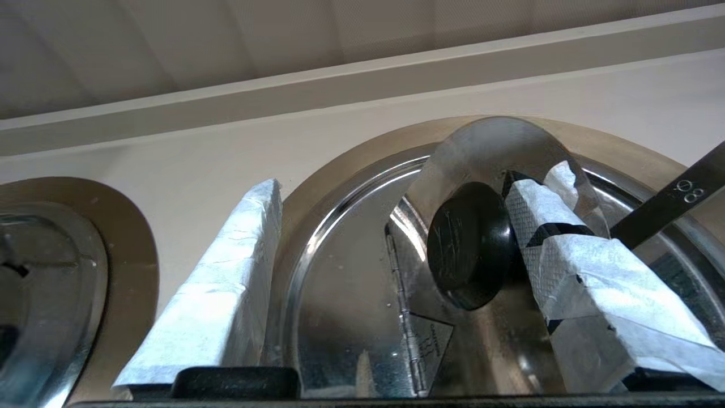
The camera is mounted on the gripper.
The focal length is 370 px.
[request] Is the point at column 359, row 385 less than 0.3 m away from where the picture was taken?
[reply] yes
